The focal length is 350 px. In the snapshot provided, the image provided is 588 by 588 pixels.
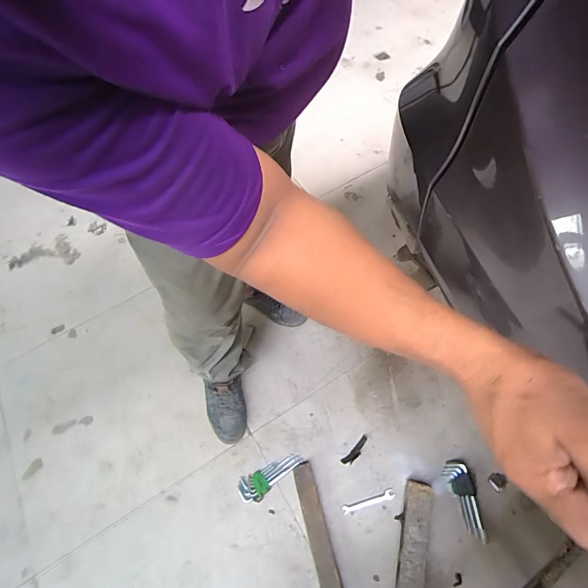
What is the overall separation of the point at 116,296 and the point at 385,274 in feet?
3.65

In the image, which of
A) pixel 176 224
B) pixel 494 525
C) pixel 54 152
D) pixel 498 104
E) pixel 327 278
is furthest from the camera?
pixel 494 525

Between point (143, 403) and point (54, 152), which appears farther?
point (143, 403)

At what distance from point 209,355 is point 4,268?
3.234 feet

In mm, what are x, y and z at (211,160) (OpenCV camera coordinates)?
(-54, -88, 230)

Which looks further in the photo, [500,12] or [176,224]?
[500,12]

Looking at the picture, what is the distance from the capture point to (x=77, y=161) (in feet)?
0.60

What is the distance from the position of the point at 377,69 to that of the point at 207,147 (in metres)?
1.80

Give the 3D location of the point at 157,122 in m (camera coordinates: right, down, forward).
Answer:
(-0.075, -0.095, 0.193)

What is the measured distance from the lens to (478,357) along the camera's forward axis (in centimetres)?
24.9

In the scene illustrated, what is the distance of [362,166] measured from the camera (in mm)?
1407

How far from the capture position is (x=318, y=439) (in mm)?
923

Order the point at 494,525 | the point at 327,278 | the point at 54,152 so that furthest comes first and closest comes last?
1. the point at 494,525
2. the point at 327,278
3. the point at 54,152

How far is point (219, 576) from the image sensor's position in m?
0.79

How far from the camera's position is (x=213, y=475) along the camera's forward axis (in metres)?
0.90

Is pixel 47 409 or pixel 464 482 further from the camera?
pixel 47 409

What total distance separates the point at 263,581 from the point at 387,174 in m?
1.35

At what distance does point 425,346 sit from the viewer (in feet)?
0.85

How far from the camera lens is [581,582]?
0.73 metres

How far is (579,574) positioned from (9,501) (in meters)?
1.30

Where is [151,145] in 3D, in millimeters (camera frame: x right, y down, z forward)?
(-80, -83, 196)

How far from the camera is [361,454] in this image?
898mm

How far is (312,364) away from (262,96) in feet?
2.58
